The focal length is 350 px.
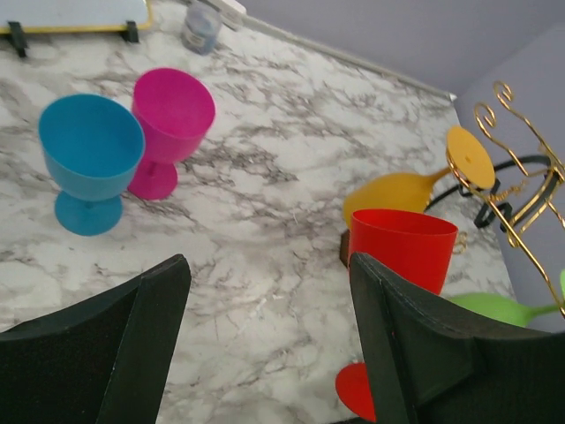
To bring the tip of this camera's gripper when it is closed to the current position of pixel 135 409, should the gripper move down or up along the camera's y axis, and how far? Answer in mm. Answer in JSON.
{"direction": "down", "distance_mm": 34}

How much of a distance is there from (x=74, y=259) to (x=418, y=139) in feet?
2.434

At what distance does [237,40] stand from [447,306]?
2.242ft

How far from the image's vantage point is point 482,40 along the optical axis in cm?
82.0

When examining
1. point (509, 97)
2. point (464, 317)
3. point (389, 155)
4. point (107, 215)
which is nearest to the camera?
point (464, 317)

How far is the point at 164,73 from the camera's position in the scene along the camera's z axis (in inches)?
14.03

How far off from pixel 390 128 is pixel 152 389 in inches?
30.61

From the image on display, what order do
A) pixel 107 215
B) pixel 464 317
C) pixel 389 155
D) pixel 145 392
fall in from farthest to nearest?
pixel 389 155
pixel 107 215
pixel 145 392
pixel 464 317

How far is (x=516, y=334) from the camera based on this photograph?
61 mm

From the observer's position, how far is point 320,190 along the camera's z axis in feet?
2.029

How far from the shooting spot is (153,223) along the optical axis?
1.502 feet

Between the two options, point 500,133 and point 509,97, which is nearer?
point 509,97

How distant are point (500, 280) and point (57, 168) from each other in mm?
859

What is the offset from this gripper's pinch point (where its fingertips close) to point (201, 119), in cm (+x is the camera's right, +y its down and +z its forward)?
(-8.5, -12.5, 23.1)

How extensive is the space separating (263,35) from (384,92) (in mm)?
320

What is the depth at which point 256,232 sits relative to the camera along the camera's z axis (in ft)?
1.727

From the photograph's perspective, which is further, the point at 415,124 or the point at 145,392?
the point at 415,124

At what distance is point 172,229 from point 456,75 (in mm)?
864

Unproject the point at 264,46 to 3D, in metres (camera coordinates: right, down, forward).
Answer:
(-0.042, -0.338, 0.683)

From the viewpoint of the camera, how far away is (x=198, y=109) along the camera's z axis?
0.383 meters

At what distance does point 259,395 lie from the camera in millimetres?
445

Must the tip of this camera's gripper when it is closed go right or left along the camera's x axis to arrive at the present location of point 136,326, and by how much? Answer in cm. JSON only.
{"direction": "left", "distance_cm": 3.4}

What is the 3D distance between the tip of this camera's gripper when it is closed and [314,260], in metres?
0.418

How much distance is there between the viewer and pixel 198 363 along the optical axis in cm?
42.4

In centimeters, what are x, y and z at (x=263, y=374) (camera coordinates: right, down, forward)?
(-2.9, 20.9, 45.7)

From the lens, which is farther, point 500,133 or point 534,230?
point 500,133

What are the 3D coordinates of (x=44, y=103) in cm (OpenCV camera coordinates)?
(-31.3, -14.6, 44.4)
